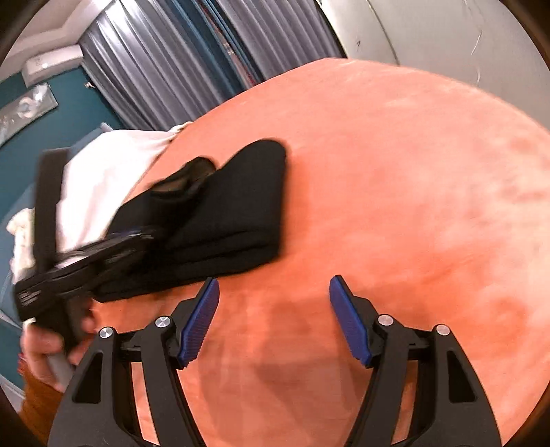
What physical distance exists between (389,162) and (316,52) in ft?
6.286

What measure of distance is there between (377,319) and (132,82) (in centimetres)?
272.0

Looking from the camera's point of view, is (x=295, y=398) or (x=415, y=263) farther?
(x=415, y=263)

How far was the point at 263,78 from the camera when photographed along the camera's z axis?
5.312 feet

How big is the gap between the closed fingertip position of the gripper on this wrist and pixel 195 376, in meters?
0.110

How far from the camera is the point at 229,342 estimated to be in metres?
0.147

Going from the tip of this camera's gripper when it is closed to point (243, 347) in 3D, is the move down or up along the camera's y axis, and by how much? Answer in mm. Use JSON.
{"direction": "down", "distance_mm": 53}

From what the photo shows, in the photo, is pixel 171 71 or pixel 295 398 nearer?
pixel 295 398

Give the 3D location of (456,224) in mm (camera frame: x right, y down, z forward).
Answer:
(143, -2, 122)

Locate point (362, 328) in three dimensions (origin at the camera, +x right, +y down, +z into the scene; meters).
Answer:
(0.035, 0.041, 0.073)

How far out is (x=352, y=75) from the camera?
1.620ft

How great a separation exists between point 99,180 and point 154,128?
1.655 m

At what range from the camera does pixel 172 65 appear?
147.8 centimetres

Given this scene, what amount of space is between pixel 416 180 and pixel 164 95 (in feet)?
7.949

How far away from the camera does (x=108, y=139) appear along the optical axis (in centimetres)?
90.2

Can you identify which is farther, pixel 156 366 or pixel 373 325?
pixel 373 325

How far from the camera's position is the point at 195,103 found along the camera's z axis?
5.944ft

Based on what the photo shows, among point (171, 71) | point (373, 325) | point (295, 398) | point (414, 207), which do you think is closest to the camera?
point (373, 325)

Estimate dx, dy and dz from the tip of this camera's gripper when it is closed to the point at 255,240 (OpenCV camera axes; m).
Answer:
(-0.016, -0.026, 0.037)

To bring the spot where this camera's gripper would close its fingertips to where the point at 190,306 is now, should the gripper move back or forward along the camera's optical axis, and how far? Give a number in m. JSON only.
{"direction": "back", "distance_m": 0.038}

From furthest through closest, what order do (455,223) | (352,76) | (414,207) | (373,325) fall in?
(352,76), (414,207), (455,223), (373,325)

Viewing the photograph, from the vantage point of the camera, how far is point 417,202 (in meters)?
0.151

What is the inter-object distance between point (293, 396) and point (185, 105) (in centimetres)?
239.0

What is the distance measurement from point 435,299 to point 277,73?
2064 mm

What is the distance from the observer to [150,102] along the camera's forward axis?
176.4 centimetres

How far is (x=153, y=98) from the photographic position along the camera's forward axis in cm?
172.6

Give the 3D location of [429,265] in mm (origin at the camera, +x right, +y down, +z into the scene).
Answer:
(107, 27, 117)
